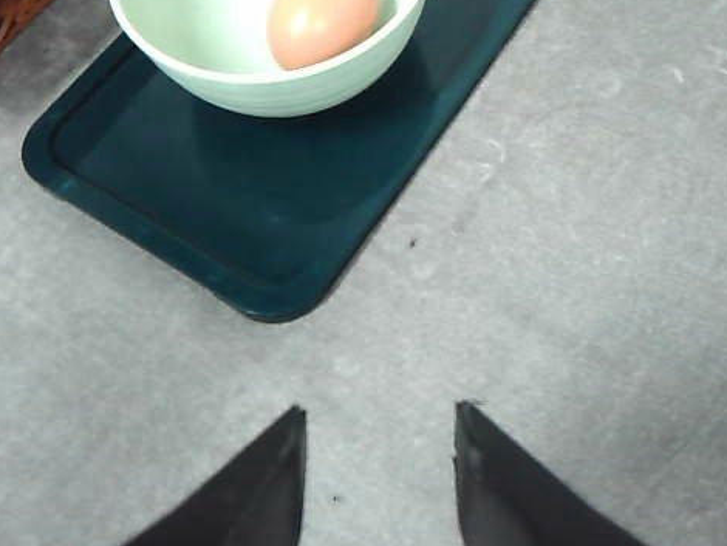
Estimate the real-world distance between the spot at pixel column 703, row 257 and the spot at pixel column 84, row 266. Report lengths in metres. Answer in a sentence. distance from the spot at pixel column 703, row 257 to the spot at pixel column 84, row 266 is roughly 0.258 metres
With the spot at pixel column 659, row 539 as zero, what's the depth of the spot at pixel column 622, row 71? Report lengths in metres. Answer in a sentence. The front-to-back separation from the spot at pixel column 659, row 539 back to the spot at pixel column 622, row 71 is 0.076 metres.
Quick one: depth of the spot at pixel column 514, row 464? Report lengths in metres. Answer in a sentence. The spot at pixel column 514, row 464 is at a depth of 0.100 metres.
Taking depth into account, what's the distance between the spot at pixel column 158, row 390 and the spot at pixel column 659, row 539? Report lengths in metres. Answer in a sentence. Measured in 3D, the distance from the spot at pixel column 158, row 390 to the spot at pixel column 659, row 539 is 0.192 metres.
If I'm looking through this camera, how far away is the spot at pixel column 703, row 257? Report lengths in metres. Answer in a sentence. The spot at pixel column 703, row 257 lies at roughly 0.280 metres from the camera.
